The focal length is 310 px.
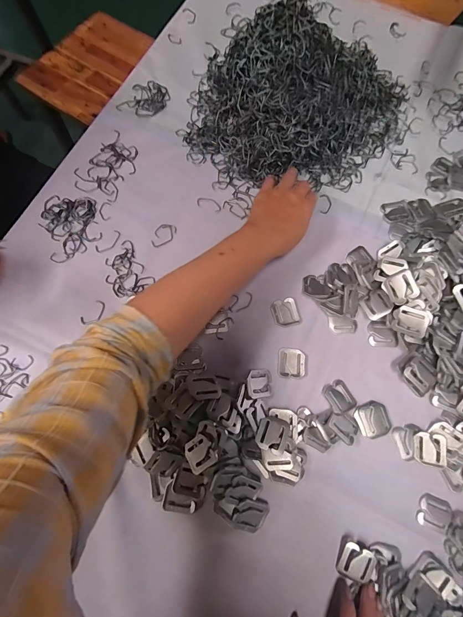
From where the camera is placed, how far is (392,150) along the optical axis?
510 mm

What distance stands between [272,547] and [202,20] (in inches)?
32.95

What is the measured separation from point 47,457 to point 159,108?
53.9 centimetres

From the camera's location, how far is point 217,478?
350 millimetres

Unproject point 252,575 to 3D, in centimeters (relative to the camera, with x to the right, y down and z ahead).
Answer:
(2.4, 30.2, 35.6)

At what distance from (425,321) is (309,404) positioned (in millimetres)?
177

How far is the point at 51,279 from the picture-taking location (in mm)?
441

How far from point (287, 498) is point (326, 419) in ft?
0.343

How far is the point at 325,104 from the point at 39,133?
151.6 centimetres

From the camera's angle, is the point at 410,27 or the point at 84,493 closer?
the point at 84,493

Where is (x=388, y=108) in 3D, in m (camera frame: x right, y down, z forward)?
(0.263, -0.334, 0.526)

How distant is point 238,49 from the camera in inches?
17.31

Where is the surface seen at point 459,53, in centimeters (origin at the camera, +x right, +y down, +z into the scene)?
(41.1, -45.8, 56.5)

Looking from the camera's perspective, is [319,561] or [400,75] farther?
[400,75]

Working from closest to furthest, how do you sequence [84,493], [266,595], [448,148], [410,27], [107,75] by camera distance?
[84,493], [266,595], [448,148], [410,27], [107,75]

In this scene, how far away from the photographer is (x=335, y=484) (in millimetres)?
383

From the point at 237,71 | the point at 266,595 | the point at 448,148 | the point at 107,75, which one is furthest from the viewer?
the point at 107,75

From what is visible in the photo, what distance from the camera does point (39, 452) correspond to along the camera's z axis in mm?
184

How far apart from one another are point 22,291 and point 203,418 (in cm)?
30.7

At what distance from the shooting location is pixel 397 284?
411mm

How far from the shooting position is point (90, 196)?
0.474 m

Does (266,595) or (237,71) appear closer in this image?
(266,595)

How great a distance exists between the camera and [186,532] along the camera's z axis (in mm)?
364
